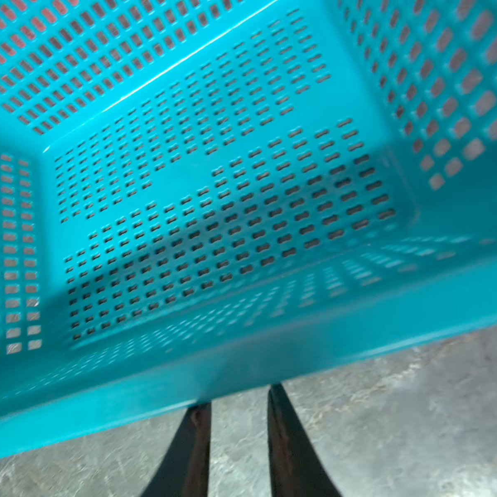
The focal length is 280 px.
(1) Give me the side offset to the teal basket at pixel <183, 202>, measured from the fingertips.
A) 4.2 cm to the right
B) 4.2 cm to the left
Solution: B)
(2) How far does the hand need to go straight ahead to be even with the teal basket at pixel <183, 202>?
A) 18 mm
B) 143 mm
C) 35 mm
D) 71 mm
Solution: B)
